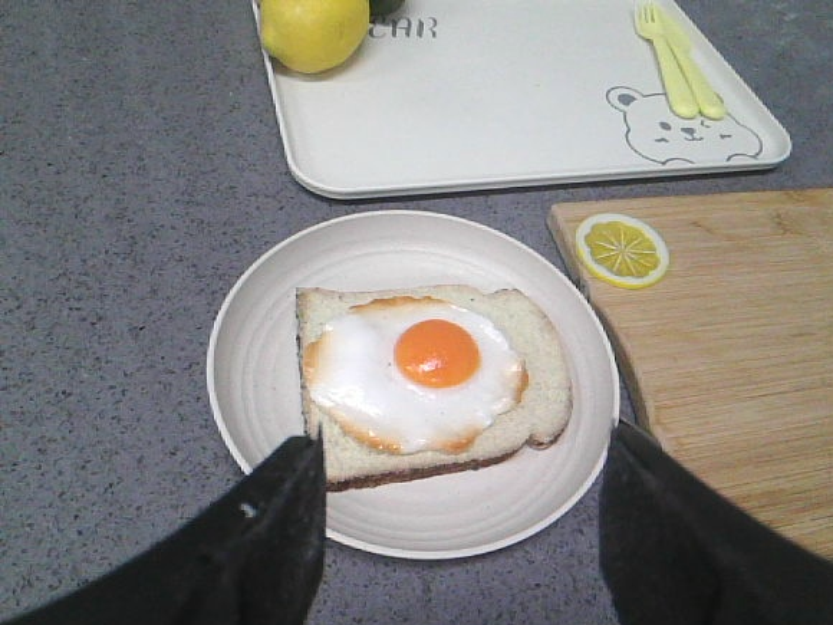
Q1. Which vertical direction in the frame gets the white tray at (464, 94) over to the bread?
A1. down

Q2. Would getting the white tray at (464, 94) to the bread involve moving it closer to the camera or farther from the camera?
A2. closer

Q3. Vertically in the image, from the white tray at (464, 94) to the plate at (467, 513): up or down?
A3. down

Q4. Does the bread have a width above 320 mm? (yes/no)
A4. no

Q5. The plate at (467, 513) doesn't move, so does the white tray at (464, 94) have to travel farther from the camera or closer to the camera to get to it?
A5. closer

